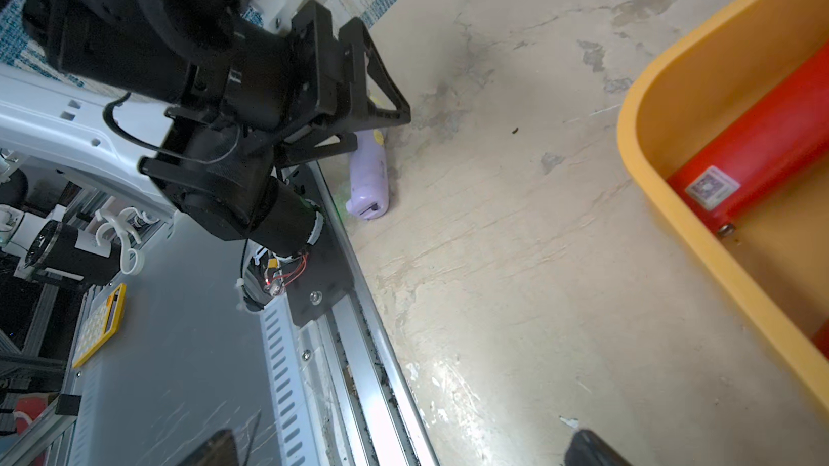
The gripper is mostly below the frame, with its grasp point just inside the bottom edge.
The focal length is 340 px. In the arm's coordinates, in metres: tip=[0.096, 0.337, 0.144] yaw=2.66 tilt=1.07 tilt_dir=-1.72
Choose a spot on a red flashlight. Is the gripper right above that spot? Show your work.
Red flashlight: at (807, 113)
Where the gripper would land: (527, 462)
Gap right in the image ≈ 0.153 m
Gap up in the image ≈ 0.123 m
Image right, in the arm's axes = (cos(yaw), sin(yaw)) = (cos(2.66), sin(2.66)) = (-0.886, 0.463)
Image up, in the arm's axes = (-sin(yaw), cos(yaw)) = (-0.463, -0.886)
Move = gap right × image right + gap up × image up = 0.153 × (-0.886, 0.463) + 0.123 × (-0.463, -0.886) = (-0.193, -0.038) m
Target = tip + move = (0.096, 0.337) + (-0.193, -0.038) = (-0.097, 0.299) m
Distance to move = √((-0.193)² + (-0.038)²) = 0.197 m
Lined up (within 0.02 m)? 0.197 ≥ 0.02, so no
